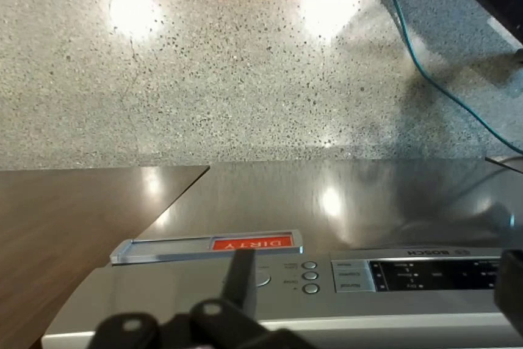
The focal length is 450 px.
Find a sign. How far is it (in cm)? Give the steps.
Position in the image: (279, 240)
Edges: (212, 245), (292, 240)
Size in pixels = √((292 − 212)² + (245 − 240)²) = 80 px
Actual size ≈ 7.8 cm
Distance = focal length × actual size / size in pixels = 450 × 7.8 / 80 = 43.9 cm
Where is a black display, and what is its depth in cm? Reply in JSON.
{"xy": [401, 274], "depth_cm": 34.8}
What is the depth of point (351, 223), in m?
0.533
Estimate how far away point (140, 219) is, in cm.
59.8
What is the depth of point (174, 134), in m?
1.060
